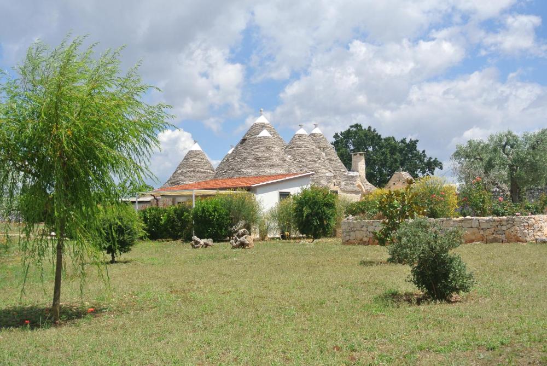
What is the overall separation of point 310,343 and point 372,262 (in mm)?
6726

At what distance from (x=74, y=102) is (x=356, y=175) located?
2897 centimetres

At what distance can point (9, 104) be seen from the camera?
649cm

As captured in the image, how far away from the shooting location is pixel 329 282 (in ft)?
30.5

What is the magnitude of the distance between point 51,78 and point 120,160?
144cm

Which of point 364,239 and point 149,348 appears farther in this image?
point 364,239

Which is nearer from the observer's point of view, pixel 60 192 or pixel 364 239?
pixel 60 192

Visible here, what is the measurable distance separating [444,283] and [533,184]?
28494 millimetres

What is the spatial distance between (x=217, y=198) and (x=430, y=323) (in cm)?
1661

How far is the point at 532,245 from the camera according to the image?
538 inches

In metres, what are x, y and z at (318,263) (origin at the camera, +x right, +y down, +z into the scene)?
(1.16, 2.09, 12.27)

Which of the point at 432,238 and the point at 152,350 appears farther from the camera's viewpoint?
the point at 432,238

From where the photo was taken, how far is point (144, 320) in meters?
6.93

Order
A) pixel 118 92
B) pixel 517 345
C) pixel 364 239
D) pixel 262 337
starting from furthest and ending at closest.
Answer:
pixel 364 239
pixel 118 92
pixel 262 337
pixel 517 345

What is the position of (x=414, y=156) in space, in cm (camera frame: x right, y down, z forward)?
(1785, -333, 5988)

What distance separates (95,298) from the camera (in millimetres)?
8680

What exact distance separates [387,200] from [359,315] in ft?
21.4

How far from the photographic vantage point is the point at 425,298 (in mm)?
7469

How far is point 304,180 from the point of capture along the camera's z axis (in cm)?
2595

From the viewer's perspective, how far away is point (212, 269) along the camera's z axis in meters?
11.9

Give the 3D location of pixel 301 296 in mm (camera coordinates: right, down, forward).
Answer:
(482, 1938, 8086)

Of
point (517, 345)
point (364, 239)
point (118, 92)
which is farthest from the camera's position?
point (364, 239)

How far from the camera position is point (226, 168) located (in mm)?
32094
